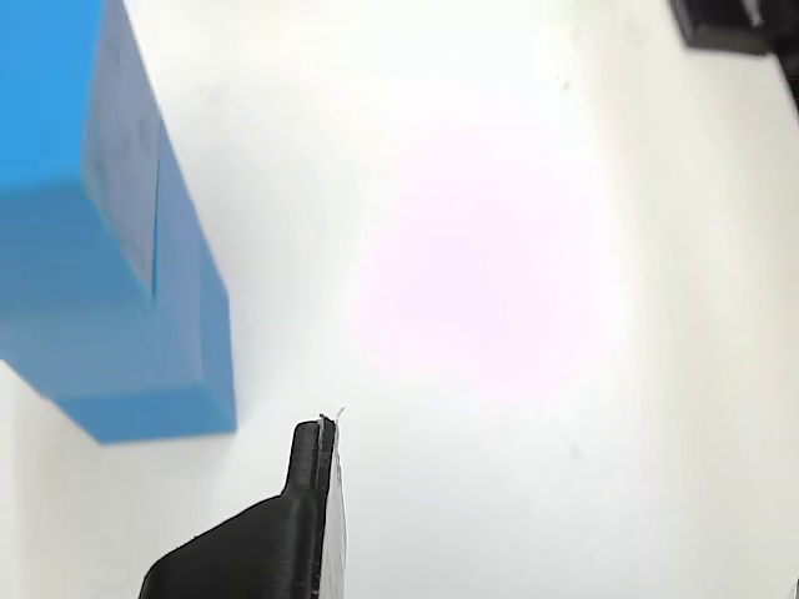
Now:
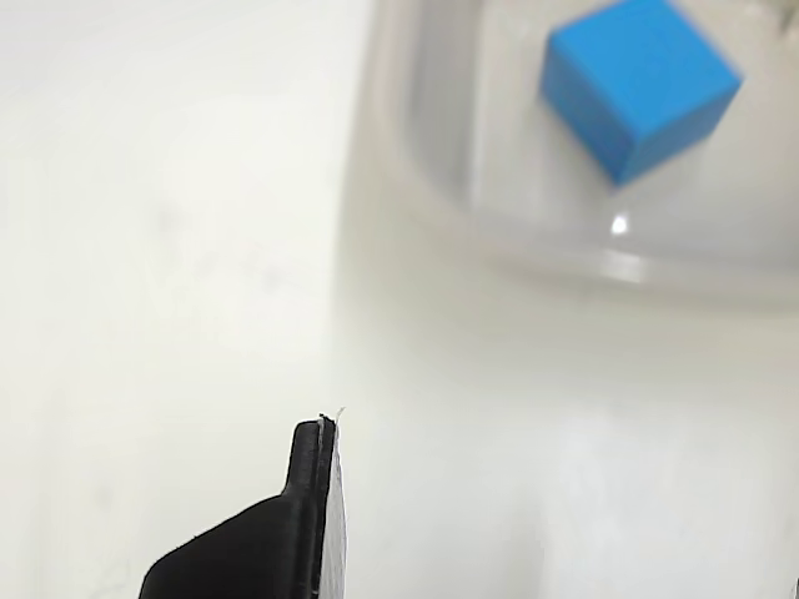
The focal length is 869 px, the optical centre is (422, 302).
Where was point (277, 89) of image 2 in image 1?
out of view
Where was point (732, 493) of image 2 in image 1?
out of view
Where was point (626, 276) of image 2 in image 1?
out of view
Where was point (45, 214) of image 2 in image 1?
out of view
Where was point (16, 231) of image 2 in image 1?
out of view
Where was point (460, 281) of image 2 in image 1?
out of view
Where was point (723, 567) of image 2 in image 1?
[527, 36]
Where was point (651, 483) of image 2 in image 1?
out of view
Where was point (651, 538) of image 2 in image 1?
[452, 22]
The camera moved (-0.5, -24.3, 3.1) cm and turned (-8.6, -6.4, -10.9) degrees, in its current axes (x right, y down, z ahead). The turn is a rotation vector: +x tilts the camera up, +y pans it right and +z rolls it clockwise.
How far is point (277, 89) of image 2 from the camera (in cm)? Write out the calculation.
In image 1: out of view, so can't triangulate
Depth by eye ~ 33.4 cm
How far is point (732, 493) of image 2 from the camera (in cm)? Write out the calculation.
In image 1: out of view, so can't triangulate
Depth by eye ~ 29.0 cm
